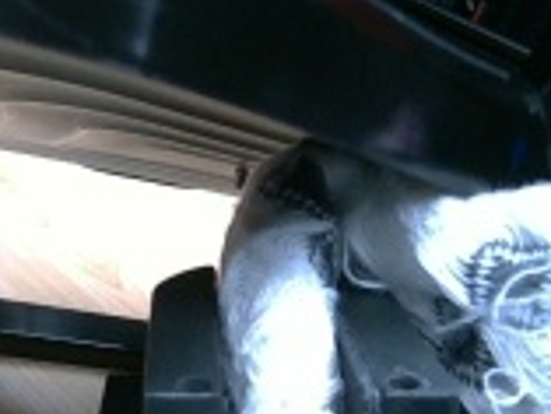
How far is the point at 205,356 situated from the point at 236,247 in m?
0.021

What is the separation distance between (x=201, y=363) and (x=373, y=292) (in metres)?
0.028

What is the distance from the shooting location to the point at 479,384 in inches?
3.76

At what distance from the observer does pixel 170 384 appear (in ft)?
0.248

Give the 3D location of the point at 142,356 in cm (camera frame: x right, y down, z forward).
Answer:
(-6.5, 7.2, 36.2)

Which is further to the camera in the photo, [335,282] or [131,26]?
[335,282]

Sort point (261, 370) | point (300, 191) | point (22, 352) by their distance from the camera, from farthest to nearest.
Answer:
point (22, 352), point (300, 191), point (261, 370)

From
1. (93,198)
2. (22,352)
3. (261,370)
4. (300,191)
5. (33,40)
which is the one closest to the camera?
(33,40)

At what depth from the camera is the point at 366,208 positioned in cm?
10.4

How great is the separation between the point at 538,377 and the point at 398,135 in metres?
0.035

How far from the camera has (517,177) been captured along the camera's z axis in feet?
0.339

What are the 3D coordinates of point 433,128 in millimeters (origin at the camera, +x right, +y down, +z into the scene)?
(17, -9, 89)

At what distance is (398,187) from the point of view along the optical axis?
0.102 meters

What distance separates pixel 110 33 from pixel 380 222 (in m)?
0.052

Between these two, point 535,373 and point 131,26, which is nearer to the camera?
point 131,26

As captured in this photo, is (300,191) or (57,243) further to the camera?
(57,243)

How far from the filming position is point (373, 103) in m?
0.081

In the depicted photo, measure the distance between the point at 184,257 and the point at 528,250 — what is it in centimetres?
39.4

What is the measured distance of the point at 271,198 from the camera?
0.344 ft

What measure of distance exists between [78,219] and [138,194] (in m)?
0.066

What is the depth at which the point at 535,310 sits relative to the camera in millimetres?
96

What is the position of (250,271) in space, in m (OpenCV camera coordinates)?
(-0.003, 0.008, 0.093)

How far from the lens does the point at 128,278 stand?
0.435m
